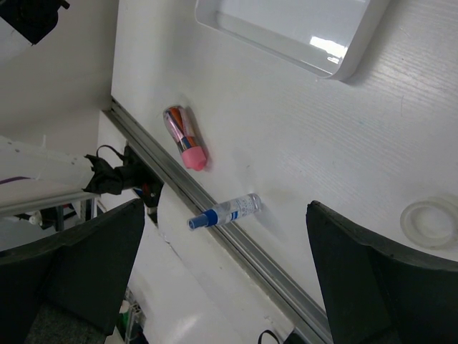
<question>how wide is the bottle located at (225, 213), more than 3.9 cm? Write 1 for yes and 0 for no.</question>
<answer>0</answer>
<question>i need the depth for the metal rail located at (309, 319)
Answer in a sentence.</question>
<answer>The metal rail located at (309, 319) sits about 43.2 cm away.</answer>
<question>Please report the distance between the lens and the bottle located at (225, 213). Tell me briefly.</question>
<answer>About 41.0 cm from the camera.</answer>
